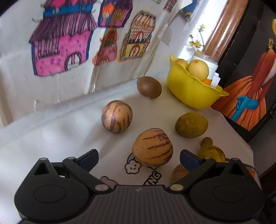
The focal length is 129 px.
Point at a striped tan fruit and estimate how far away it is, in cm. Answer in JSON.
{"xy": [152, 146], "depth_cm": 15.1}
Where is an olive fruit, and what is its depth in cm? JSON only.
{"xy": [191, 124], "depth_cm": 23.1}
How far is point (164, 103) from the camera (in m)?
0.32
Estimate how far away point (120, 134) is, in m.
0.20
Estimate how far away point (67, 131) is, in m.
0.16
